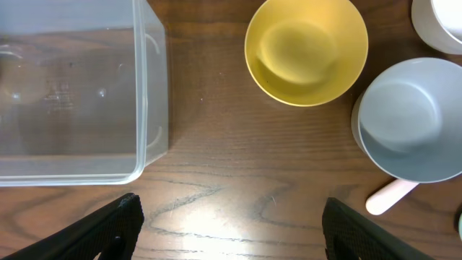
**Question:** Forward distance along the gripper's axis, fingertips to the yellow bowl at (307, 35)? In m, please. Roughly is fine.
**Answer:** approx. 0.22 m

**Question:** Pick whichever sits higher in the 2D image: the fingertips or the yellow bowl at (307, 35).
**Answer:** the yellow bowl at (307, 35)

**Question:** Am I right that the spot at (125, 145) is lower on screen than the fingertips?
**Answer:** nope

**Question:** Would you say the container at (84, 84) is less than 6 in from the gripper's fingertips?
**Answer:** nope

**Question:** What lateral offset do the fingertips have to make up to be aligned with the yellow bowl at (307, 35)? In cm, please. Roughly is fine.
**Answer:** 9 cm right

